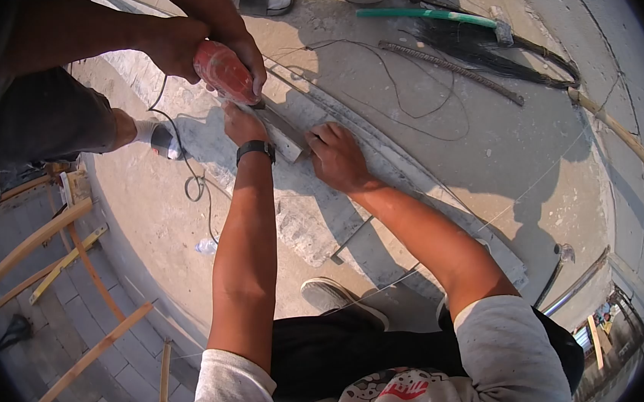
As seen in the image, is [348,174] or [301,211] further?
[301,211]

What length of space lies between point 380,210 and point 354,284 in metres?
0.327

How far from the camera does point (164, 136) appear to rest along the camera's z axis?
1.882 ft

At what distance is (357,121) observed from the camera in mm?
471

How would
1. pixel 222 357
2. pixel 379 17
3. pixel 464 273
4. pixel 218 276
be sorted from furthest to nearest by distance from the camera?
pixel 379 17 > pixel 218 276 > pixel 464 273 > pixel 222 357

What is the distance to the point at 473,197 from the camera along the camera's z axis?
46.1 cm

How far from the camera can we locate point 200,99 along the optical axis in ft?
1.651

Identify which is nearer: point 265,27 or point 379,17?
point 379,17

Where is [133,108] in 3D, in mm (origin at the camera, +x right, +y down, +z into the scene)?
(-749, -364, 648)

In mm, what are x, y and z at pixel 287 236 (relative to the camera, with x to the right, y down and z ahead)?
(-81, 84, 548)

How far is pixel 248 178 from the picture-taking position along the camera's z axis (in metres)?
0.346

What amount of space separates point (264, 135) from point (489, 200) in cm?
51.1

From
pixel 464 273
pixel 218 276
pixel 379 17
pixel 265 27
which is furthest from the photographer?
pixel 265 27

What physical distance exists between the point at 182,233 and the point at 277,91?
0.617 m

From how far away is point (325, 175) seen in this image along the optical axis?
1.387 ft

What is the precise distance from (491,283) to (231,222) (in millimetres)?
348

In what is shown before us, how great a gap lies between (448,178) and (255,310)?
46.2 cm

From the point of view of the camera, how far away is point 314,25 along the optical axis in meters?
0.437

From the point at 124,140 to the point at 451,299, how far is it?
72.9 centimetres

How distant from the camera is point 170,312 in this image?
987 millimetres

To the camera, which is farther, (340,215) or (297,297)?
(297,297)

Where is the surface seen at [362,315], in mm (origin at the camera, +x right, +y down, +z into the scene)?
(105, 295, 545)

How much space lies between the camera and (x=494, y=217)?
451 millimetres
